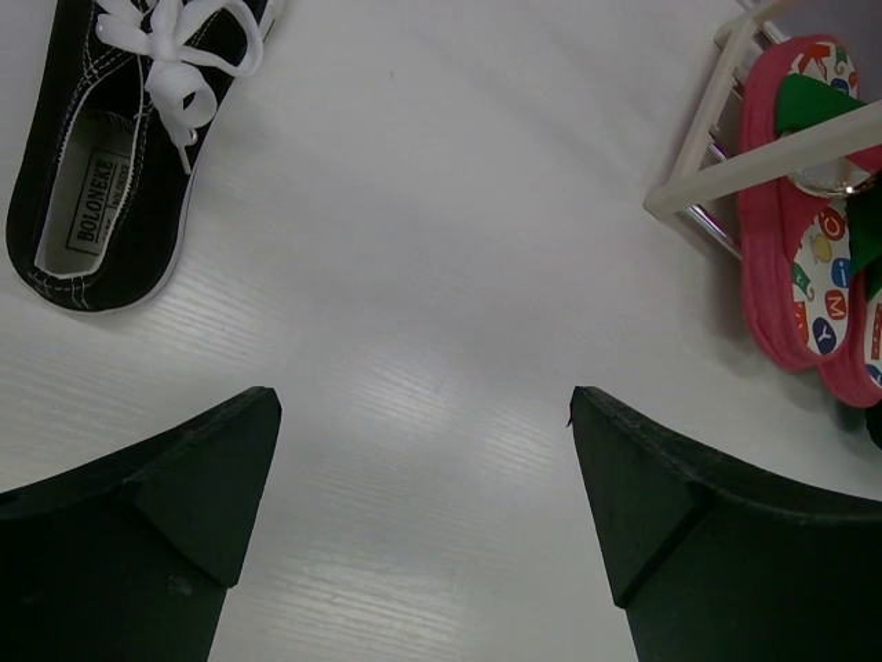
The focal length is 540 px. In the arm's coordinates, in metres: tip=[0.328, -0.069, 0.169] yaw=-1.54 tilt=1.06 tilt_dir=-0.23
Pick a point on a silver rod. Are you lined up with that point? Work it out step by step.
Silver rod: pixel (696, 213)
Going straight down, the gripper lands at: (312, 399)
Gap right in the picture: about 0.265 m
Gap up in the picture: about 0.131 m
Picture right, in the arm's axes = (cos(yaw), sin(yaw)) = (cos(-1.54), sin(-1.54)) = (0.031, -1.000)
Picture up, in the arm's axes = (-sin(yaw), cos(yaw)) = (1.000, 0.031)
Move = gap right * picture right + gap up * picture up = 0.265 * (0.031, -1.000) + 0.131 * (1.000, 0.031) = (0.139, -0.261) m
Target = tip + move = (0.328, -0.069) + (0.139, -0.261) = (0.467, -0.330) m
Distance to move = sqrt(0.139^2 + (-0.261)^2) = 0.296 m
Lined up (within 0.02 m)? 0.296 >= 0.02, so no
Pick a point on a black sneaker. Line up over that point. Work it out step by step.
Black sneaker: pixel (97, 200)
Going straight down, the gripper lands at: (312, 399)
Gap right in the picture: about -0.103 m
Gap up in the picture: about 0.090 m
Picture right, in the arm's axes = (cos(yaw), sin(yaw)) = (cos(-1.54), sin(-1.54)) = (0.031, -1.000)
Picture up, in the arm's axes = (-sin(yaw), cos(yaw)) = (1.000, 0.031)
Move = gap right * picture right + gap up * picture up = -0.103 * (0.031, -1.000) + 0.090 * (1.000, 0.031) = (0.087, 0.106) m
Target = tip + move = (0.328, -0.069) + (0.087, 0.106) = (0.415, 0.037) m
Distance to move = sqrt(0.087^2 + 0.106^2) = 0.137 m
Lined up before the move (within 0.02 m)? 0.137 >= 0.02, so no
